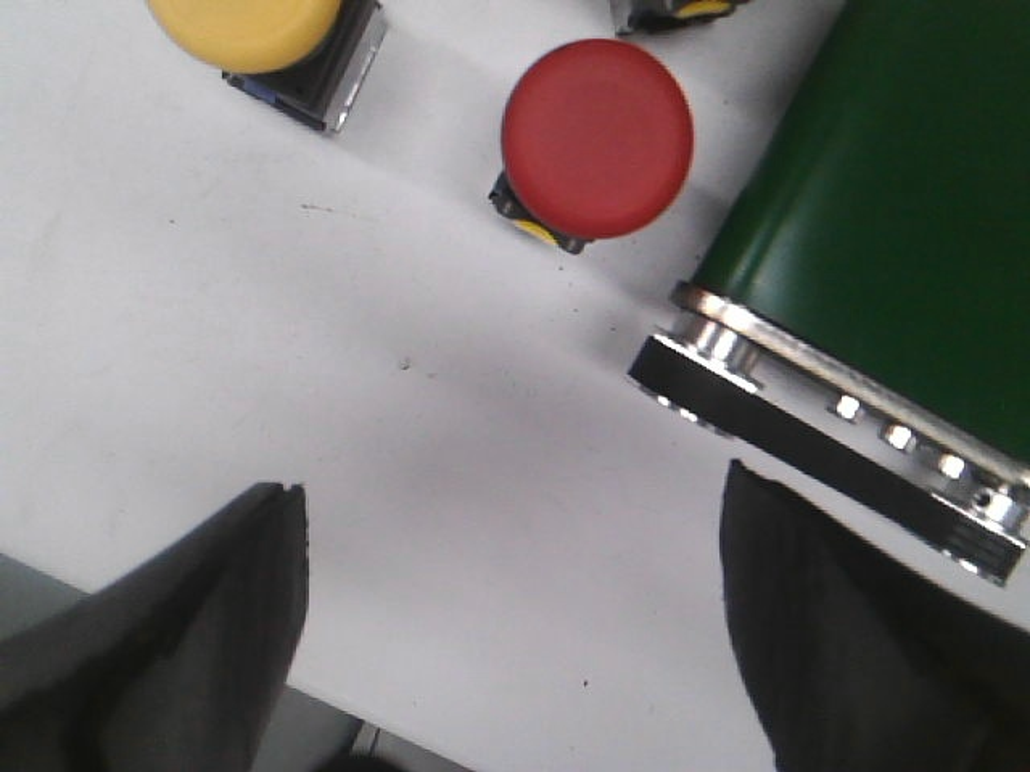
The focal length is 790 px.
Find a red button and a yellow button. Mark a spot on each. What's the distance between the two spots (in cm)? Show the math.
Red button: at (599, 127), depth ≈ 15.4 cm
Yellow button: at (242, 36), depth ≈ 15.0 cm
Offset in the image plane ≈ 7.0 cm
Depth offset = 15.4 − 15.0 = 0.4 cm
Straight-line distance = √(offset in the image plane² + depth offset²) = √(7.0² + 0.4²) = 7.0 cm
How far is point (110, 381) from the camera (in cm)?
23.1
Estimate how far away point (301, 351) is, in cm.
23.2
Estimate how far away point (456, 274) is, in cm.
23.1
